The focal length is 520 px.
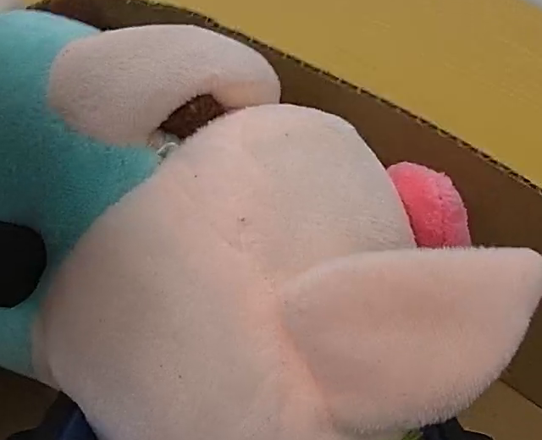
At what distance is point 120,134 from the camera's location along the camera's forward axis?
9.4cm

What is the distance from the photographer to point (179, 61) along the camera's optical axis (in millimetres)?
98

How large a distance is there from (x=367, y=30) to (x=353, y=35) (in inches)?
0.70

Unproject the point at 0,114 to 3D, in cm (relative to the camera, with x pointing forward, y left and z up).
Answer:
(9.4, 5.4, 2.2)

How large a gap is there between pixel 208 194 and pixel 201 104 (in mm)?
22

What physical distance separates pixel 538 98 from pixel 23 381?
34.3cm

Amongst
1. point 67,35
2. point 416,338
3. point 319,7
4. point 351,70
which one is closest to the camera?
point 416,338

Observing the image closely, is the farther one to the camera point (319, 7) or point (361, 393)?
point (319, 7)

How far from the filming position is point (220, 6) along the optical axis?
35.4 centimetres

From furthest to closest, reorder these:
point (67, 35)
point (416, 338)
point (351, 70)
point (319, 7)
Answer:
point (319, 7) > point (351, 70) > point (67, 35) > point (416, 338)

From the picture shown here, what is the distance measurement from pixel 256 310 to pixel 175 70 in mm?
48

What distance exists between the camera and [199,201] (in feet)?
0.291

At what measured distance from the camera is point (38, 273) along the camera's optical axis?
0.313ft

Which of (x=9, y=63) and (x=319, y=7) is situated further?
(x=319, y=7)

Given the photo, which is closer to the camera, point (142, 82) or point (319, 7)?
point (142, 82)

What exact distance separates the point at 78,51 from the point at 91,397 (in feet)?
0.227

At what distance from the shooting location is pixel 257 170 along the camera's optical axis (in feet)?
0.292

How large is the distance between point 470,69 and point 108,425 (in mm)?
327

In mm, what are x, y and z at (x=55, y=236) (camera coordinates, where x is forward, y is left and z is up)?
(95, 41, -3)

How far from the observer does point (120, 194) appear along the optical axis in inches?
3.66

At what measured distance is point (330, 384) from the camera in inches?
3.24

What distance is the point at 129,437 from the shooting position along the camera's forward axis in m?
0.087

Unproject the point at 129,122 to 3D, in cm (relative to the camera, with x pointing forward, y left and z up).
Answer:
(9.4, 2.6, 1.8)
